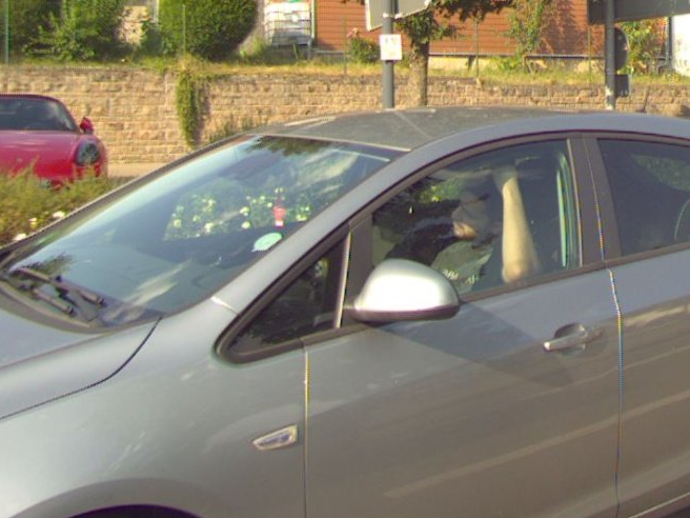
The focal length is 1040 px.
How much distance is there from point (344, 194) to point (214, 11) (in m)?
20.6

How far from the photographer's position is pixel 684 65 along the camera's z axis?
28.5 meters

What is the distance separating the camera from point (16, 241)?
12.0 feet

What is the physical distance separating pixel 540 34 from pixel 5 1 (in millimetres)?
12888

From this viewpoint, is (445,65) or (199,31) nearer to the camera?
(199,31)

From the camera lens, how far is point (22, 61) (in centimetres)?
2159

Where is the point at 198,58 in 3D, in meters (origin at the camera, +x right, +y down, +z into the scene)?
(-3.16, -4.22, 23.36)

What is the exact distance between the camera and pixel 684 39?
28408 millimetres

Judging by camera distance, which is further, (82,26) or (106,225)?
(82,26)

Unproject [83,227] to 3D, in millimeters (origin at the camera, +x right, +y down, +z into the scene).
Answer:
(-840, -112, 3663)

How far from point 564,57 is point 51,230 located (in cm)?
2530

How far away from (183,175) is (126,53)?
20235 mm

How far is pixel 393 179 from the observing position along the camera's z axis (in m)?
2.84

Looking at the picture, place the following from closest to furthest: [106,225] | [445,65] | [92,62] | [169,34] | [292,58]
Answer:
1. [106,225]
2. [92,62]
3. [169,34]
4. [292,58]
5. [445,65]

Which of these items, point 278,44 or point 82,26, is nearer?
point 82,26

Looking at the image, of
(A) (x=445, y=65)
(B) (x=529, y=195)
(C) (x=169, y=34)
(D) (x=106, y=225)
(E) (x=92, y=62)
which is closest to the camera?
(B) (x=529, y=195)

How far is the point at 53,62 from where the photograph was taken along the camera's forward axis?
2238 centimetres

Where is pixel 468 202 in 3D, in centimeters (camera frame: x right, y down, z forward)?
(39, -17, 327)

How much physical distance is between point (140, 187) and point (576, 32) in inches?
1001

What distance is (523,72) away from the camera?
2550cm

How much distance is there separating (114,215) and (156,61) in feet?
65.9

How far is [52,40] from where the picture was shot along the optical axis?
73.6 feet

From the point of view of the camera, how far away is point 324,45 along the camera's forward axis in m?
26.0
